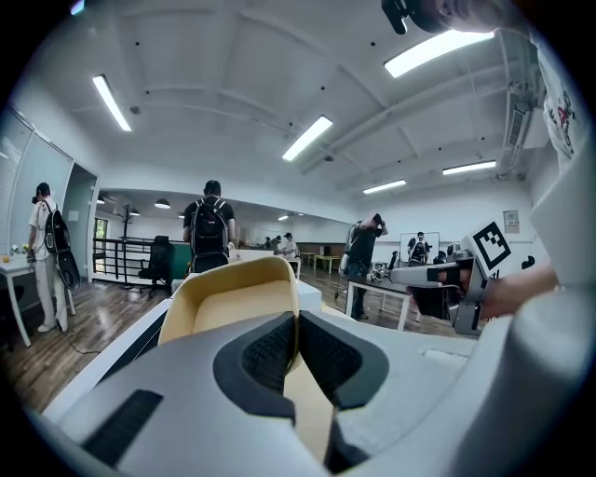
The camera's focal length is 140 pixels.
Could you figure out which of pixel (x=177, y=164) and pixel (x=305, y=277) is farther away?
Answer:
pixel (x=305, y=277)
Check whether pixel (x=218, y=172) lies at a greater depth than pixel (x=375, y=122).
Answer:
yes
I'd like to know which is nearer the camera: pixel (x=194, y=178) or pixel (x=307, y=192).
Answer:
pixel (x=194, y=178)
